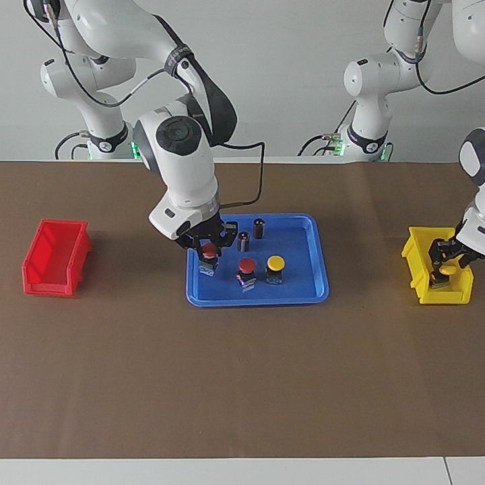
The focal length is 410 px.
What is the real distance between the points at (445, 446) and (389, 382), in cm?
14.8
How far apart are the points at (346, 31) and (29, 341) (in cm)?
148.7
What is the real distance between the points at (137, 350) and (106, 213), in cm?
41.0
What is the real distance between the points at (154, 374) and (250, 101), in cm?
132.1
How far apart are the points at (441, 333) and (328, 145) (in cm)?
76.5
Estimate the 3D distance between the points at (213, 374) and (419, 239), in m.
0.584
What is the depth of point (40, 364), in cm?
88.0
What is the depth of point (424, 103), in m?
1.847
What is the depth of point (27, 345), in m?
0.905
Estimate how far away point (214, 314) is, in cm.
95.4
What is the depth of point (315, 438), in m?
0.804
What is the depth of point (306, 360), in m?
0.896
